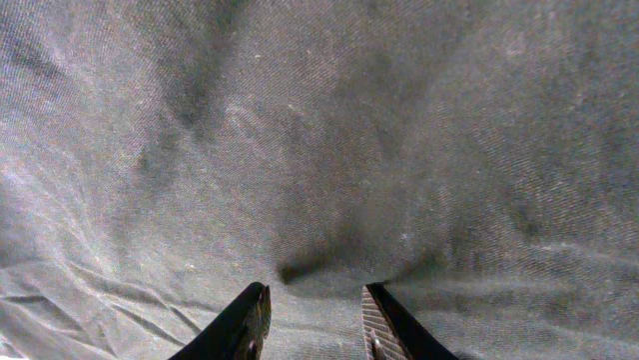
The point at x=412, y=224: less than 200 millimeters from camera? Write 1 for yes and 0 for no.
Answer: 1
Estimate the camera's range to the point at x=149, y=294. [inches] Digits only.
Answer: 5.8
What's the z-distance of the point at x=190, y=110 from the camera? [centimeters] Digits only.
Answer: 8.4
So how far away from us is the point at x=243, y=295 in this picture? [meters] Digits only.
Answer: 0.081
